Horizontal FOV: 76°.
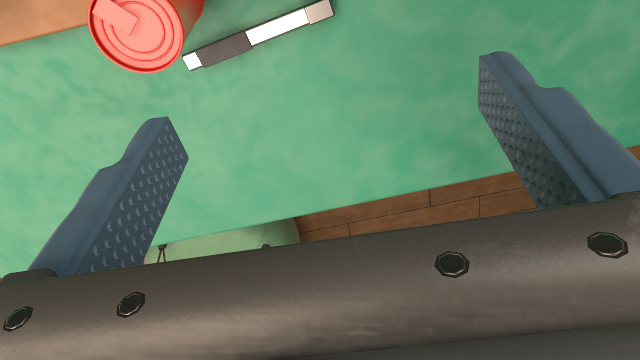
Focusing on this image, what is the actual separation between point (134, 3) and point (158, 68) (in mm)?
42

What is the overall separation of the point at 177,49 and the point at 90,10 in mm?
53

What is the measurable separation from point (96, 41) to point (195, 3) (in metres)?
0.079

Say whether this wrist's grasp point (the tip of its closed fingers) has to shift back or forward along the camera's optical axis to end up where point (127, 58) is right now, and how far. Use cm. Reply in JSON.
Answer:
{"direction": "forward", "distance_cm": 12.4}

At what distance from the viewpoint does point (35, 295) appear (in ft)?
0.238

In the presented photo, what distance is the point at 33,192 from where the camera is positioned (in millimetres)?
459

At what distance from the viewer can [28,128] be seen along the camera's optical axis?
1.351 feet

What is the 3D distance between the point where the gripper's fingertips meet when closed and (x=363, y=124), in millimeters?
293

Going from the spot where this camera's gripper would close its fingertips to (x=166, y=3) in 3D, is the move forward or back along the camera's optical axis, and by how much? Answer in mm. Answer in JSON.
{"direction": "forward", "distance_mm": 106}

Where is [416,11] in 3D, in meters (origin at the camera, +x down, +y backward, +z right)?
(-0.152, -0.371, 0.087)

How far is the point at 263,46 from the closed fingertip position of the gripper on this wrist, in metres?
0.255

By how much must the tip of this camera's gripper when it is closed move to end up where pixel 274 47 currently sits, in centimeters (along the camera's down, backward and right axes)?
(-9.7, -23.1, -4.2)

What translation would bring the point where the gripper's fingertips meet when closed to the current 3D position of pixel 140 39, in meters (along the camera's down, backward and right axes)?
(-0.066, -0.118, -0.117)

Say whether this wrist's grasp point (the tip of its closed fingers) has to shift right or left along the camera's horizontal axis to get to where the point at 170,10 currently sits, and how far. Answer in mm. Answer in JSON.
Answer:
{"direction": "left", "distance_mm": 94}

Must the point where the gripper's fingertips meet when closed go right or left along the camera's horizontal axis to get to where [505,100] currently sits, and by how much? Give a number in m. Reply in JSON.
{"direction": "right", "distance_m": 0.052}

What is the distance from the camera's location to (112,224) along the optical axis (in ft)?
0.363

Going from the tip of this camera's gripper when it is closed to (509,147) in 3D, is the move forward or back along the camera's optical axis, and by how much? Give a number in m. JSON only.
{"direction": "back", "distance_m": 0.032}

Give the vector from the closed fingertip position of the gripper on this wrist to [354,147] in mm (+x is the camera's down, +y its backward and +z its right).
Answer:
(-11, -304, 38)

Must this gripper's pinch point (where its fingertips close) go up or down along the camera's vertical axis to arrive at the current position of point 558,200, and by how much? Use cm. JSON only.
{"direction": "down", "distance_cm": 3.0}

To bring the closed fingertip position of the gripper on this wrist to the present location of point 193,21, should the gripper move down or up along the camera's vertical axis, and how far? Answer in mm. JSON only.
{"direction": "up", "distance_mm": 91}
